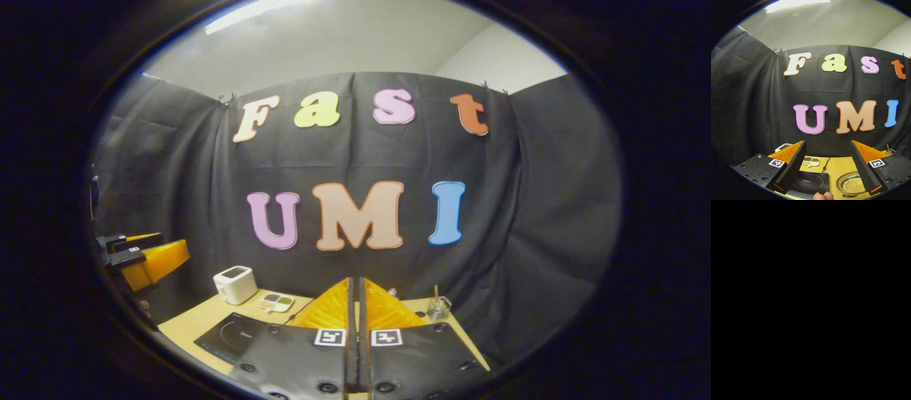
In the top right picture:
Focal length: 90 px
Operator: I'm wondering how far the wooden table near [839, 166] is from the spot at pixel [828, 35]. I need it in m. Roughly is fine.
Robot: about 2.50 meters
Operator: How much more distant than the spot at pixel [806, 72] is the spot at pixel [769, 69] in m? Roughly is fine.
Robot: about 0.13 meters
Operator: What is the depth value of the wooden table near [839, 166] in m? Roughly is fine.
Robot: about 0.51 meters
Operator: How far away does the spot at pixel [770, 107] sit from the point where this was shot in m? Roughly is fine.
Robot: about 0.88 meters
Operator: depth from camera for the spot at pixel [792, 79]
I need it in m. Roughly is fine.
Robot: about 0.84 meters
